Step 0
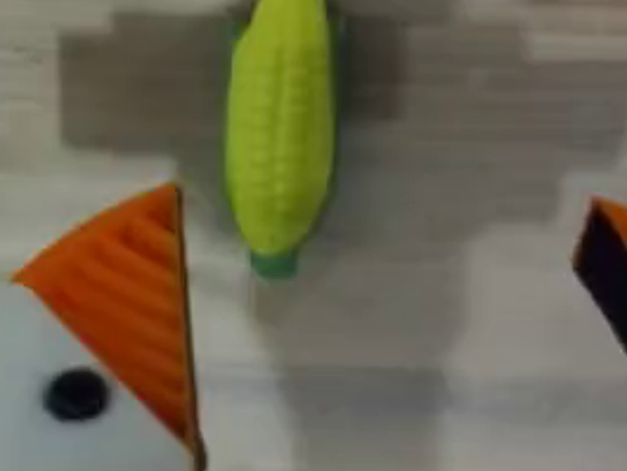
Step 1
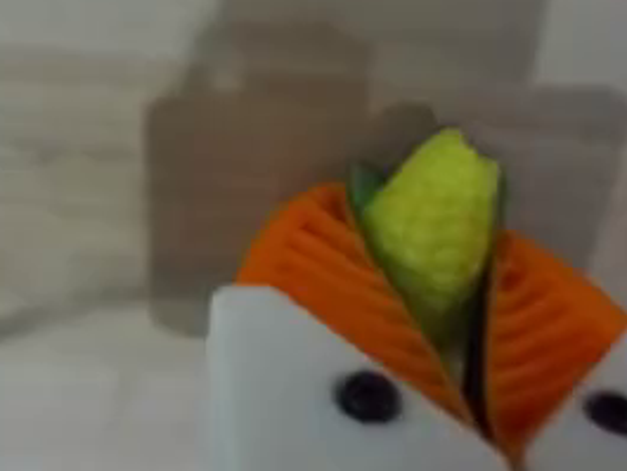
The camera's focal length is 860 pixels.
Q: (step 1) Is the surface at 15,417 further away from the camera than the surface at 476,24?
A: Yes
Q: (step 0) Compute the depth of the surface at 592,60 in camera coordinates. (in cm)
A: 28.6 cm
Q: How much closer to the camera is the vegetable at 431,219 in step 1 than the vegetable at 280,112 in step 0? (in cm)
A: 6.3 cm
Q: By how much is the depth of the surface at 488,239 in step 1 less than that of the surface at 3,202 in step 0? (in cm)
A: 9.6 cm
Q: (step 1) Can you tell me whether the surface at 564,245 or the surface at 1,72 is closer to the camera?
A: The surface at 1,72
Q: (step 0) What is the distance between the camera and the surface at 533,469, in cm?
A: 36.5 cm
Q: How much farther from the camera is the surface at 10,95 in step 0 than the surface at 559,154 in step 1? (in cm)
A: 6.5 cm
